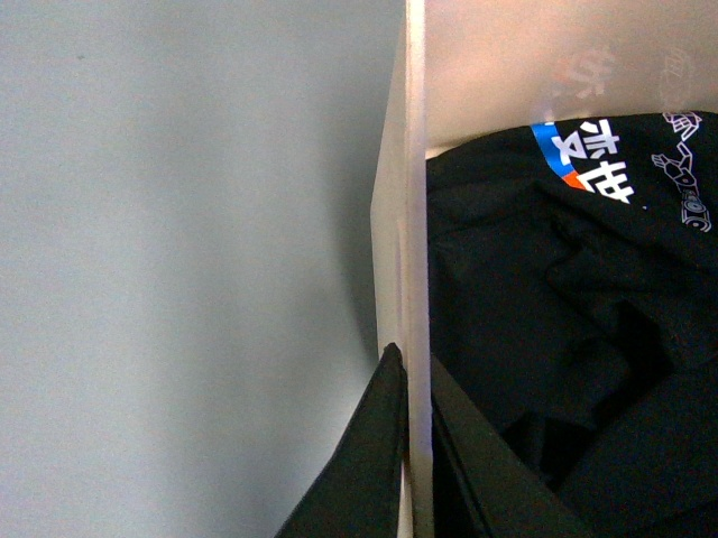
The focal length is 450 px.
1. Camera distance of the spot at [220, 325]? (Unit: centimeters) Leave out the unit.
35.0
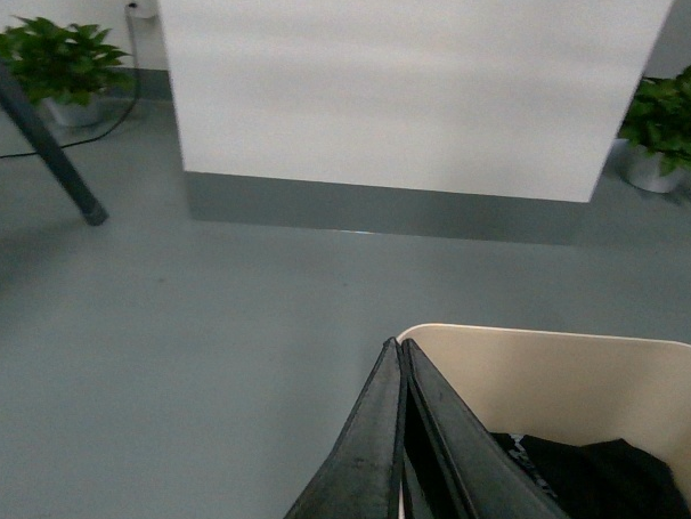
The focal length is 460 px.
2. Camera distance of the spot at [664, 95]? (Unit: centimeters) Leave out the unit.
128.5
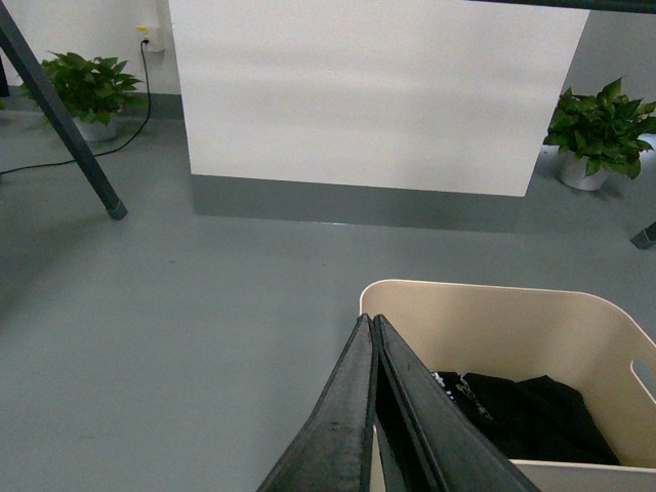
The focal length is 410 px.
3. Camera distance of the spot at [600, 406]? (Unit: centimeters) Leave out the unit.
57.6
